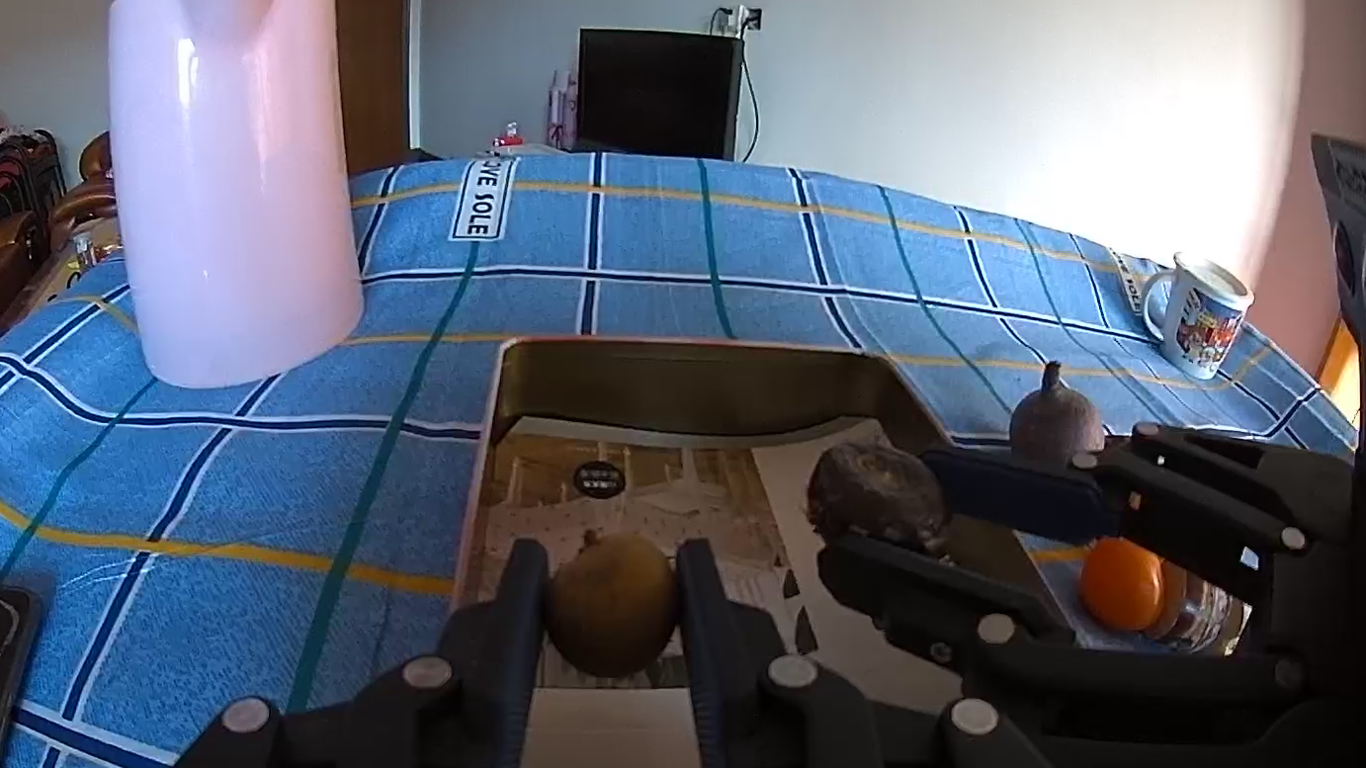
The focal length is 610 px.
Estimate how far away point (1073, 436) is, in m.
0.209
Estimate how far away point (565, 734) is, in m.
0.135
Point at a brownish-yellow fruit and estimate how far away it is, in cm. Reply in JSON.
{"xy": [608, 601], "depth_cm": 10.2}
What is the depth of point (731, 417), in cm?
23.8
